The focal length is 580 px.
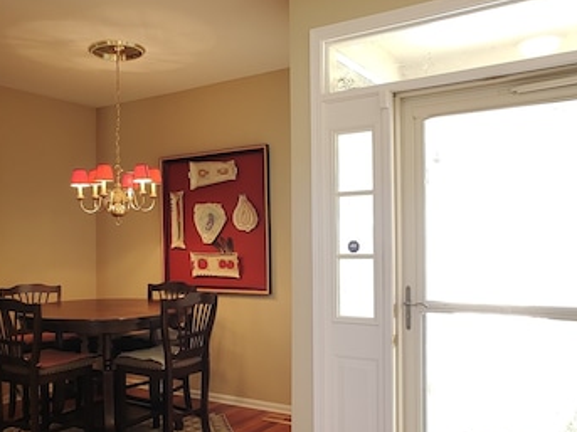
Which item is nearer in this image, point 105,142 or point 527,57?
point 527,57

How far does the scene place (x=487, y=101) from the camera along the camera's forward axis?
2726mm

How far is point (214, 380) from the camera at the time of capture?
511 cm

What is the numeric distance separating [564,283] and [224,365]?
3238mm

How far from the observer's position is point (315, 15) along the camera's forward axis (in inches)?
121

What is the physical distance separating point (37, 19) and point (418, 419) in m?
3.25

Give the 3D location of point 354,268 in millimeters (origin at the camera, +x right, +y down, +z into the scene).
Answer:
(328, 271, 2934)

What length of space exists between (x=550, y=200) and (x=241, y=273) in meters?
2.87

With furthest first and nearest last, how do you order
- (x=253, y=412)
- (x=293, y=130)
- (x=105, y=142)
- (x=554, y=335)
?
(x=105, y=142) > (x=253, y=412) > (x=293, y=130) > (x=554, y=335)

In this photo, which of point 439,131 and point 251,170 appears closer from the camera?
point 439,131

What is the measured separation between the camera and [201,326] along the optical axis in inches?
150

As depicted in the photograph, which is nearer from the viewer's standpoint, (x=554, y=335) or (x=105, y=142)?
(x=554, y=335)

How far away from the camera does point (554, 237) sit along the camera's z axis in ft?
8.47

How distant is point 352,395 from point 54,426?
2521 millimetres

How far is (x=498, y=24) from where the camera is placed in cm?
267

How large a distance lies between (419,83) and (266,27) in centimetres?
147

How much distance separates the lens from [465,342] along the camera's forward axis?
9.07ft

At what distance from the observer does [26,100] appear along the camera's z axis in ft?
17.2

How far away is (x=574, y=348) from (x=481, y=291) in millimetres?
445

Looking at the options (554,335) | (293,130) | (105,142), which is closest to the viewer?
(554,335)

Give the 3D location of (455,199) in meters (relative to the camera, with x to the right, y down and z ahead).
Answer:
(0.79, -0.07, 2.82)

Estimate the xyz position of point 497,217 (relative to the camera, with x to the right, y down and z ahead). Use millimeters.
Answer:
(951, 16, 2713)

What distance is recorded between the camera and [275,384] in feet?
15.6
